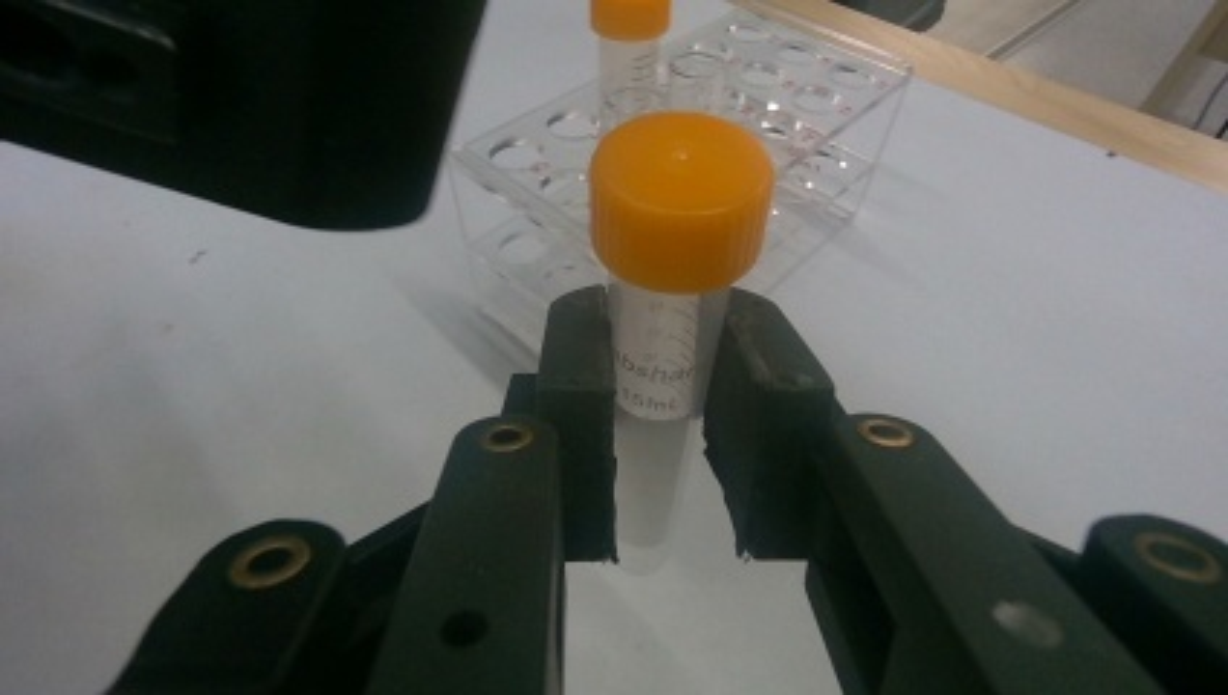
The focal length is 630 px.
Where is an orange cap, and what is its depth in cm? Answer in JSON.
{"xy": [679, 169], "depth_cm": 6.1}
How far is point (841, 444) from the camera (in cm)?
7.1
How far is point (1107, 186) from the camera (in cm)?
30.4
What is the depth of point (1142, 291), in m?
0.260
